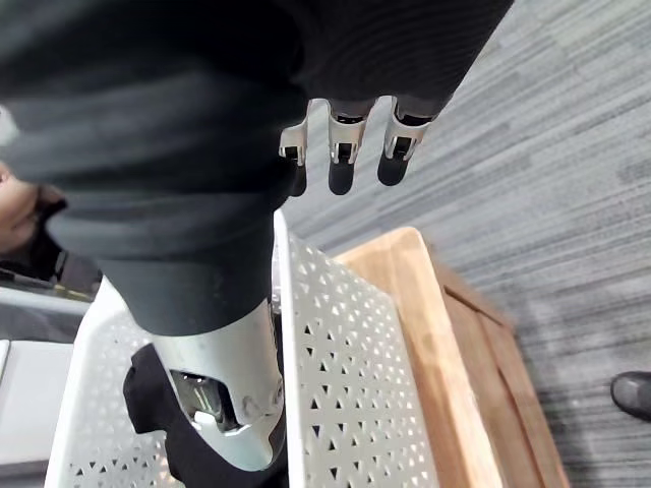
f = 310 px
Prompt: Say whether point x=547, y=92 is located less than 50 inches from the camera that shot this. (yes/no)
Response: Yes.

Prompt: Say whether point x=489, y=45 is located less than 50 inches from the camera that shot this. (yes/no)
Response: Yes.

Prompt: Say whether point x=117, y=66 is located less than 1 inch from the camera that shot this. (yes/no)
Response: No.

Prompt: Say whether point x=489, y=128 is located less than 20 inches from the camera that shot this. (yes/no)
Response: No.

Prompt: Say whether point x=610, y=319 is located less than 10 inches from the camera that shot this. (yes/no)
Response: No.

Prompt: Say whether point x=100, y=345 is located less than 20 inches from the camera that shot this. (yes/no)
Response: Yes.

